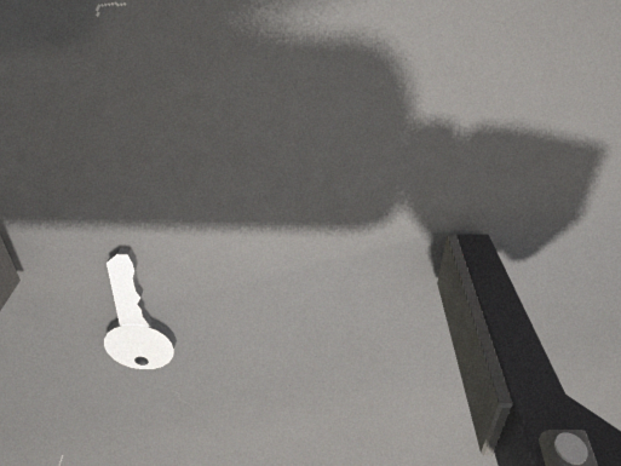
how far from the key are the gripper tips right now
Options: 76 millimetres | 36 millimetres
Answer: 36 millimetres
